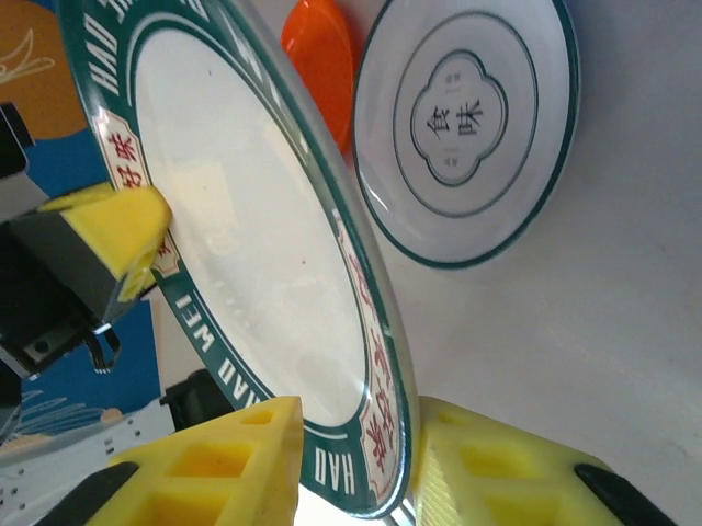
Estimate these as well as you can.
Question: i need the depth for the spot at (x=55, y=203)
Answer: 197 mm

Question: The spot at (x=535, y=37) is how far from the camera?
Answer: 205 mm

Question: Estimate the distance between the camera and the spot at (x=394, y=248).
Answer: 340 mm

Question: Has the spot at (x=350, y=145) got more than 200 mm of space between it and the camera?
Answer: Yes

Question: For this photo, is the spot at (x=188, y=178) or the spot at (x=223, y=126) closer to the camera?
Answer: The spot at (x=223, y=126)

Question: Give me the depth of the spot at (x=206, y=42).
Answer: 101 mm

